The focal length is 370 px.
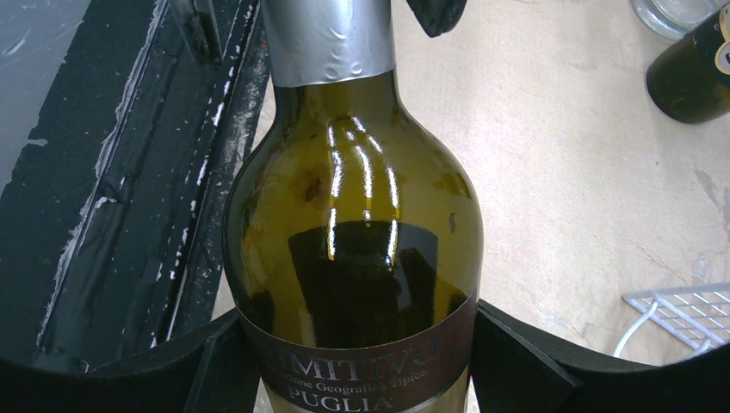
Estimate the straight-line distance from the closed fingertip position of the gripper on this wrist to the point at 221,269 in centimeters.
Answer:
13.7

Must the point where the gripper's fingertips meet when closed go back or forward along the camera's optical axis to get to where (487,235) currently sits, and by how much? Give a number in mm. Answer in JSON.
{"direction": "forward", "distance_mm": 128}

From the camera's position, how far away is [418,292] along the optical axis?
0.273 feet

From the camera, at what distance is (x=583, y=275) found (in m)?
0.275

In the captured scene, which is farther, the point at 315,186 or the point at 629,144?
the point at 629,144

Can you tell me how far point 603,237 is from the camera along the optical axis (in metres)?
0.286

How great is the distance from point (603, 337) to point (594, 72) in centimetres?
22.6

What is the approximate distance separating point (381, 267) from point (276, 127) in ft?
0.135

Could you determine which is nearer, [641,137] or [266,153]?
[266,153]

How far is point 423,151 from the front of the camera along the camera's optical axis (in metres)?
0.089

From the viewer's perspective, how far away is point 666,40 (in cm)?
35.2

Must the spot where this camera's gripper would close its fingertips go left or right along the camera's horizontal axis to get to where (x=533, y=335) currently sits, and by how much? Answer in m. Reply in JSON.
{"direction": "right", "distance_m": 0.043}

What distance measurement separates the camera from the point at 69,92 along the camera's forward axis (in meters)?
0.252

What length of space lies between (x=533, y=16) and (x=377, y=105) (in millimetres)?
333

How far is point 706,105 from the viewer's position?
0.302m

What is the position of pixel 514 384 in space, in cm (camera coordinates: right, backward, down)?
(3.5, -9.1, 4.3)

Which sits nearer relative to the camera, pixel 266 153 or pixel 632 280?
pixel 266 153

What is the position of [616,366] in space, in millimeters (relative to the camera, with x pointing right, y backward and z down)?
(45, -68, 29)

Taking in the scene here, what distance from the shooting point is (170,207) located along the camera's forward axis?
0.246 m

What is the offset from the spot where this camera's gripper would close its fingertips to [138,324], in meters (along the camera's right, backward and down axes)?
(-0.140, -0.079, 0.033)

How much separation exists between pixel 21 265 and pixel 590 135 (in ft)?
1.358

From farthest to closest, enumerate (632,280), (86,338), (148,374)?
(632,280) → (86,338) → (148,374)

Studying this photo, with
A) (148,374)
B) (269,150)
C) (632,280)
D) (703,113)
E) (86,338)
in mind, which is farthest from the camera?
(703,113)

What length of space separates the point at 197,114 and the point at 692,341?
396 mm

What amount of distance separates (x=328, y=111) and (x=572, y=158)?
0.928ft

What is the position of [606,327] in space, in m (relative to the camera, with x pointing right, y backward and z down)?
(0.169, -0.267, 0.084)

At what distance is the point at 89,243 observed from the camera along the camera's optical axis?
0.231 metres
